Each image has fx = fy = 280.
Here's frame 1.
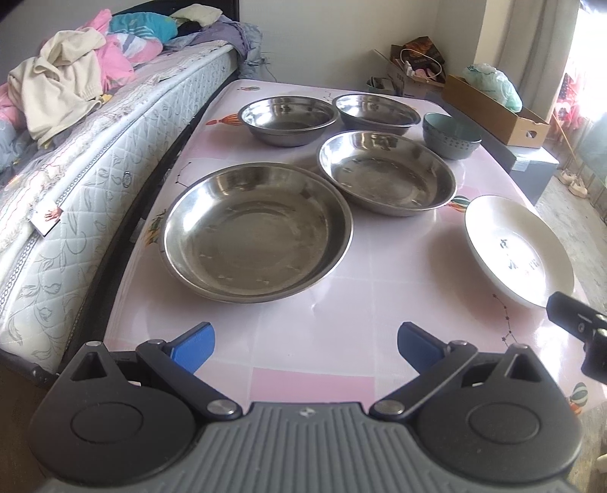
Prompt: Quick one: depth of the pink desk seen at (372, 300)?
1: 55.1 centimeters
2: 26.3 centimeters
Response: 2: 26.3 centimeters

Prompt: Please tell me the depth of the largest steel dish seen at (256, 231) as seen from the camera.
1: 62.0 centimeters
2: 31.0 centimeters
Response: 2: 31.0 centimeters

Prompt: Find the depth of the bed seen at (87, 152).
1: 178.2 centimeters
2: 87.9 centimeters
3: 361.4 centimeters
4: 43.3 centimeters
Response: 4: 43.3 centimeters

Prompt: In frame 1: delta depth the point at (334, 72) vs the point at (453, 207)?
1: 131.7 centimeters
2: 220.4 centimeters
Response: 1: 131.7 centimeters

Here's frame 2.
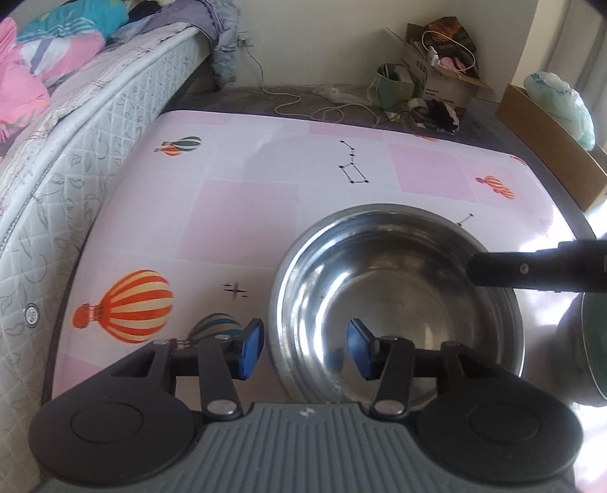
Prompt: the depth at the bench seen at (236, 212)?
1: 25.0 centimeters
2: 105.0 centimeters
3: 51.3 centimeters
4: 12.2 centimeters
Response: 1: 25.0 centimeters

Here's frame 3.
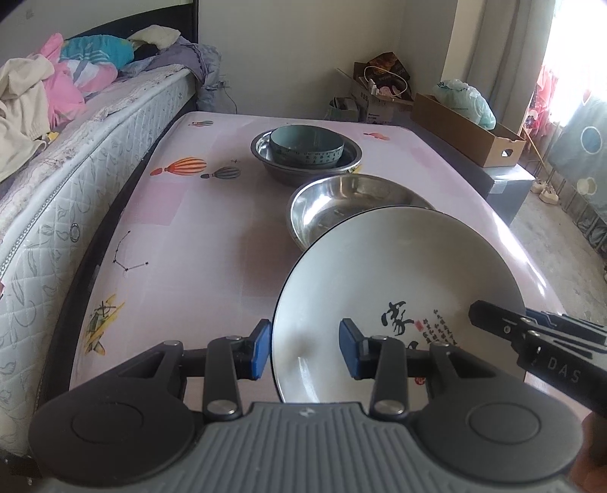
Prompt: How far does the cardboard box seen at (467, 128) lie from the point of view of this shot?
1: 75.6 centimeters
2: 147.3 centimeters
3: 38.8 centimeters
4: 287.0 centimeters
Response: 1: 75.6 centimeters

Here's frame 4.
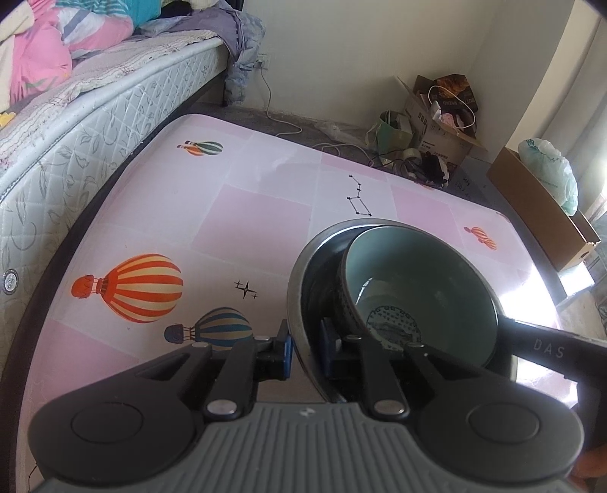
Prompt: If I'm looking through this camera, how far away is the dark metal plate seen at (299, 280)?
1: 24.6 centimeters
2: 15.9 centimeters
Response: 2: 15.9 centimeters

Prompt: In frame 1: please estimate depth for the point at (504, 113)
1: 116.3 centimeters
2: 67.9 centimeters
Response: 2: 67.9 centimeters

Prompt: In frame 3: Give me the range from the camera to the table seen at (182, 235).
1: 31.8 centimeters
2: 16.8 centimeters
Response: 1: 31.8 centimeters

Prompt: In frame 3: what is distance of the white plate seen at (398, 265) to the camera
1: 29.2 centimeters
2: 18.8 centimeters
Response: 2: 18.8 centimeters

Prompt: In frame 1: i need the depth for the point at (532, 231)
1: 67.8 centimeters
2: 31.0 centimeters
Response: 2: 31.0 centimeters

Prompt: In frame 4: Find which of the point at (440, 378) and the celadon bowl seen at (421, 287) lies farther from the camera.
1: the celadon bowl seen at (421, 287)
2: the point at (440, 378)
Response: 1: the celadon bowl seen at (421, 287)

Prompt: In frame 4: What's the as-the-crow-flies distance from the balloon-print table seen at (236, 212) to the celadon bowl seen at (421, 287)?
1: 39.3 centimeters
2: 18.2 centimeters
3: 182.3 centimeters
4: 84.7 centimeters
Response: 2: 18.2 centimeters

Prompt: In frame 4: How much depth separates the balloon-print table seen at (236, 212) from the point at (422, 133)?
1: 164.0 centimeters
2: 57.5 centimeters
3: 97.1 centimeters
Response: 3: 97.1 centimeters

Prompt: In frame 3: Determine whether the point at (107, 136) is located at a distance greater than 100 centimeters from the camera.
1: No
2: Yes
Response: 1: No

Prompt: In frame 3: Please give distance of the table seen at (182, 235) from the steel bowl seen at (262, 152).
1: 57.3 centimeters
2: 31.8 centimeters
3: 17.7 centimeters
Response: 3: 17.7 centimeters

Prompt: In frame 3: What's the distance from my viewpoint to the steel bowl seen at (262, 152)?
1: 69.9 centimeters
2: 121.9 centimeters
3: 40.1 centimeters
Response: 3: 40.1 centimeters

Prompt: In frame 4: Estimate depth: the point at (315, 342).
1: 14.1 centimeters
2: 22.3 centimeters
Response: 1: 14.1 centimeters

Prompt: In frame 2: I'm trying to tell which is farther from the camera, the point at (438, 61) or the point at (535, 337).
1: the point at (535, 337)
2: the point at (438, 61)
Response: 2: the point at (438, 61)

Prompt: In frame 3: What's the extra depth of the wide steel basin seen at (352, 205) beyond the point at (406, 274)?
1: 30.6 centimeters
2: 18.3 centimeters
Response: 2: 18.3 centimeters

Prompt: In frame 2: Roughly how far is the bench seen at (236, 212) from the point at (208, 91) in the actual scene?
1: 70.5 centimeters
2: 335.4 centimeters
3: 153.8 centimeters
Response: 3: 153.8 centimeters

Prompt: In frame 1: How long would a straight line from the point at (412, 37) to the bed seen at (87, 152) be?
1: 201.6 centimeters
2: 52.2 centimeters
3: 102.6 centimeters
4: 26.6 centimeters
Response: 1: 201.6 centimeters

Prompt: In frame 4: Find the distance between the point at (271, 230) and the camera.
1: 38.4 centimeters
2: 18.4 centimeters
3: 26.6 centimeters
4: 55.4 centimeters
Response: 3: 26.6 centimeters

